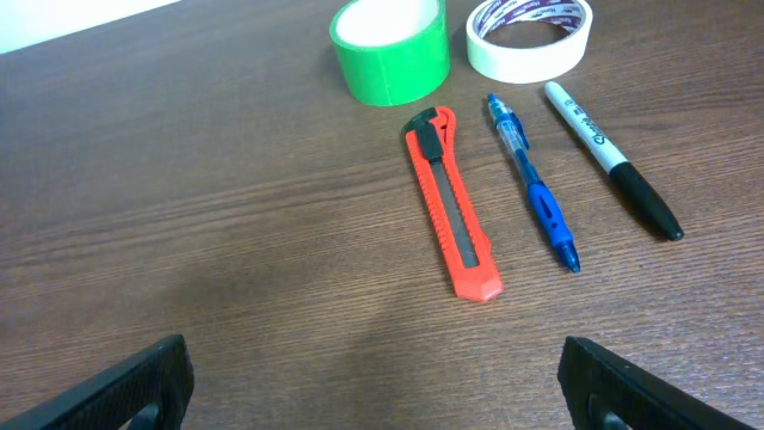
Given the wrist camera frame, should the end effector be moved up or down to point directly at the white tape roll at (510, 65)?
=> up
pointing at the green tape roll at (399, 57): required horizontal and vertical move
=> right by 0.013 m, up by 0.058 m
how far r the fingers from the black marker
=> 0.191 m
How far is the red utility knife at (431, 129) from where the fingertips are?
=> 0.199 m
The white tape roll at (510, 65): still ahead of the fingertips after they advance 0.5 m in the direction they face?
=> no
